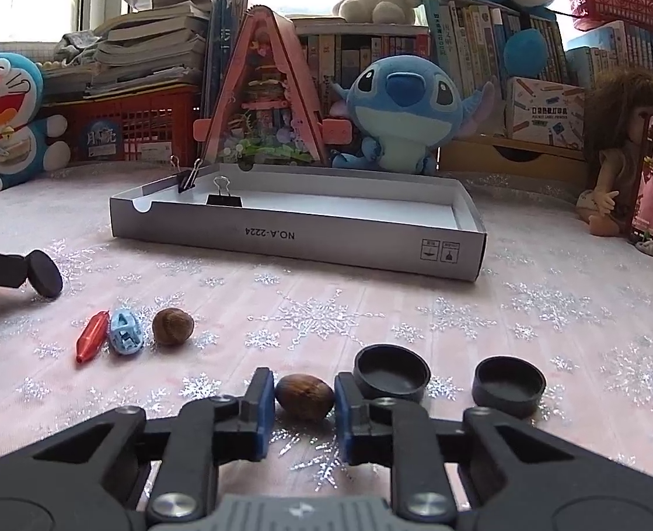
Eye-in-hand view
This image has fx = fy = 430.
Depth of the brown nut located at <304, 397> from the viewer?
Options: 2.6 inches | 5.6 inches
Answer: 5.6 inches
If I'm looking through this camera, how far away is the white tray located at <297, 242>?
Options: 7.5 inches | 12.3 inches | 20.1 inches
Answer: 12.3 inches
What's the front-to-back distance from the surface at <134, 332> to the surface at <128, 241>, relative to the camera?
Options: 3.7 inches | 5.8 inches | 14.3 inches | 9.1 inches
Answer: 5.8 inches
Is the surface at <385, 119> more distant from the camera than 10 inches?
Options: Yes | No
Answer: Yes
I'm checking: the surface at <370, 75> further than 10 inches from the camera?
Options: Yes | No
Answer: Yes
